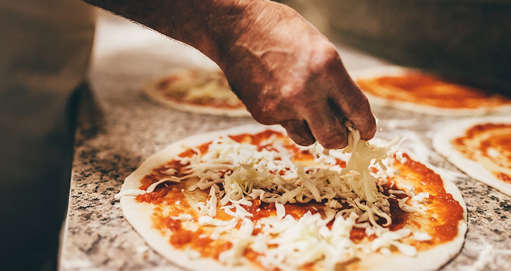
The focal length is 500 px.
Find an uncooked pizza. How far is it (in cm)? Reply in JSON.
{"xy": [293, 204], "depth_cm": 46.0}
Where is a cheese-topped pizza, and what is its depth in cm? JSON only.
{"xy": [198, 92], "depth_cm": 77.9}
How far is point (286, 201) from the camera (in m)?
0.457
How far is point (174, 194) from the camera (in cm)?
47.2
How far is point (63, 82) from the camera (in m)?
0.694
